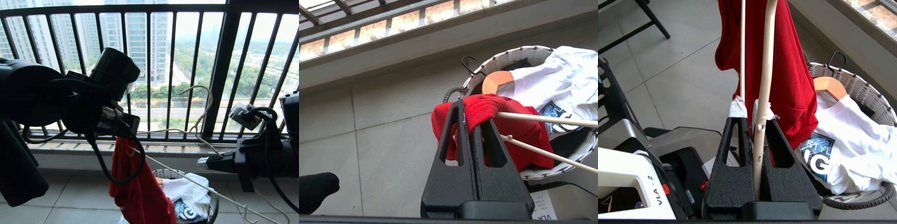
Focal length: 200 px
viewer distance to the point at [701, 58] (centimetres): 106
further back: the basket near [859, 85] or the white shirt near [868, 140]: basket
the point at [636, 80] distance to camera (centimetres): 107
distance camera to the point at [629, 138] (centimetres): 41
